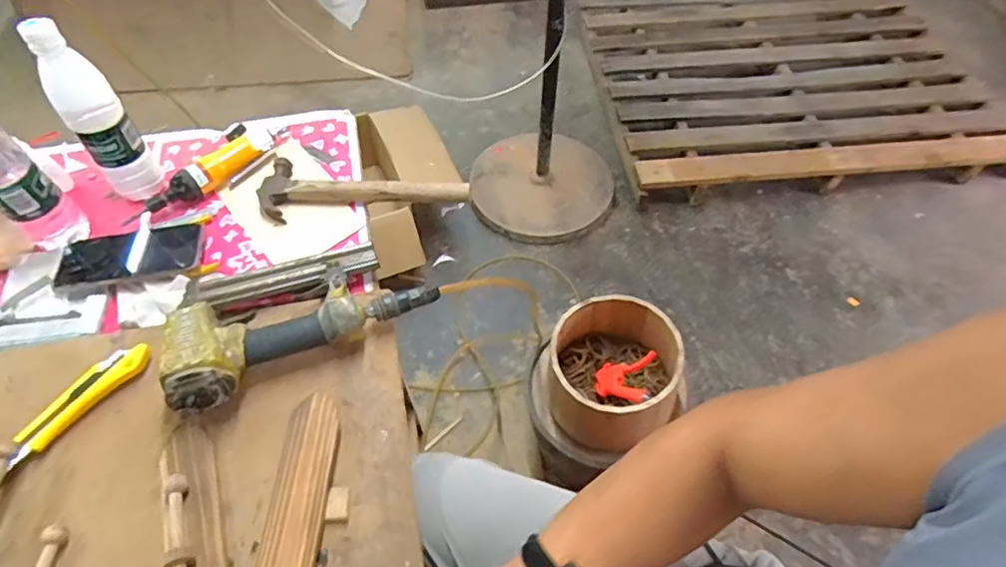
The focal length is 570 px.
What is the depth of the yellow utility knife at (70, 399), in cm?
57.6
